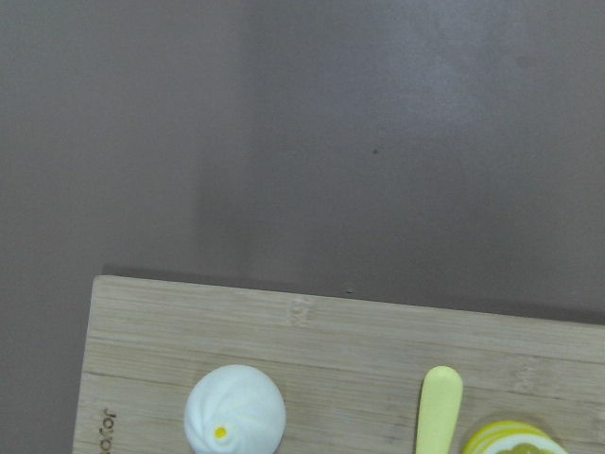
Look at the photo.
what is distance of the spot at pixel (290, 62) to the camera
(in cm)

30.8 cm.

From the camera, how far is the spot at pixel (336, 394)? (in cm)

26.7 cm.

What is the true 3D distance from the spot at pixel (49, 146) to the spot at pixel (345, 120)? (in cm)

22.2 cm.

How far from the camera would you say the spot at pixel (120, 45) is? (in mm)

327 mm.

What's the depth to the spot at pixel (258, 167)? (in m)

0.306 m.

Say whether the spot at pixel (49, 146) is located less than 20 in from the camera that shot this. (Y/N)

Y.

